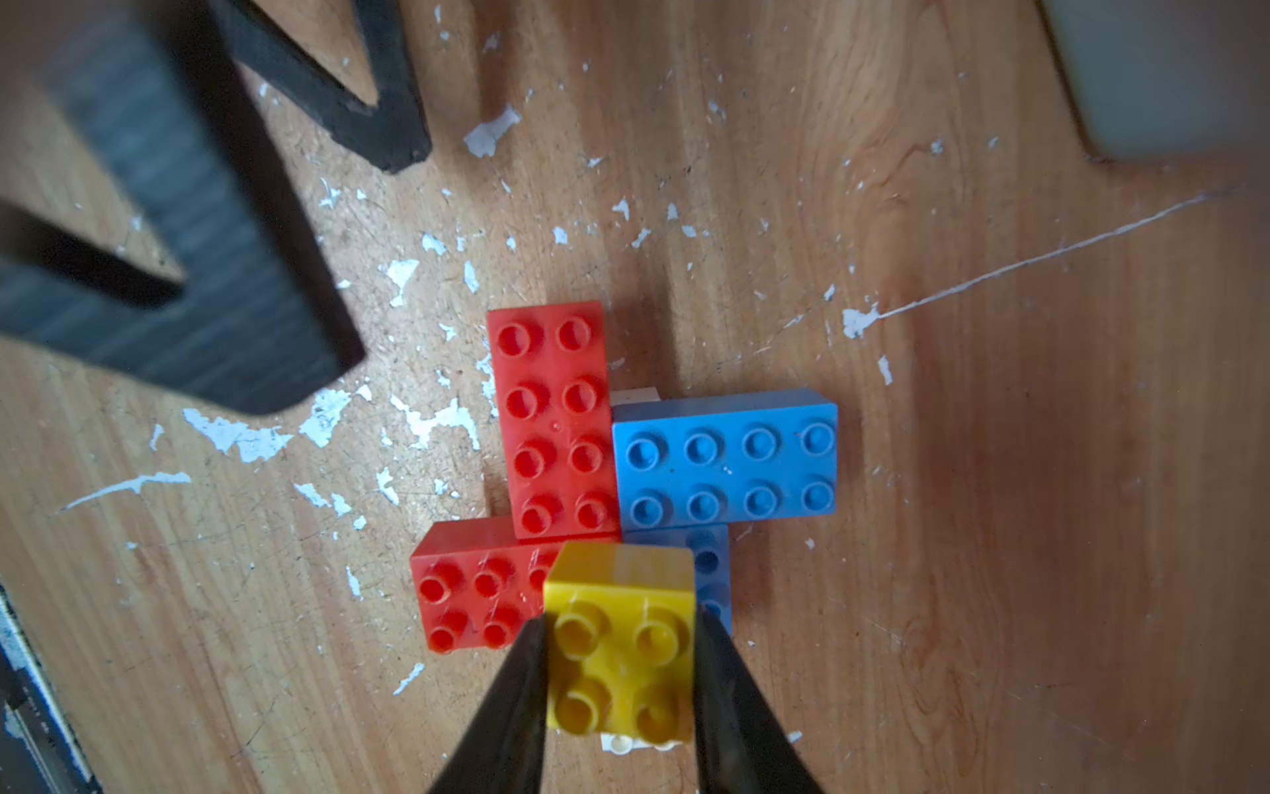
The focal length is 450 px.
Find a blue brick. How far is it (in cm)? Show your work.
Pixel: (729, 458)
Opposite edges: (617, 467), (837, 450)
Size in the image = √((837 − 617)² + (467 − 450)²) = 221 px
Physical size ≈ 6.5 cm
Depth = focal length × physical size / size in the image = 450 × 6.5 / 221 = 13.2 cm
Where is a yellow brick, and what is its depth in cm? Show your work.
Pixel: (619, 593)
Opposite edges: (549, 641), (693, 644)
Size in the image = √((693 − 549)² + (644 − 641)²) = 144 px
Physical size ≈ 2.8 cm
Depth = focal length × physical size / size in the image = 450 × 2.8 / 144 = 8.8 cm
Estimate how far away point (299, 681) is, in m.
0.19
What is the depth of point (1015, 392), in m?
0.17
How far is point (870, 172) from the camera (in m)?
0.15
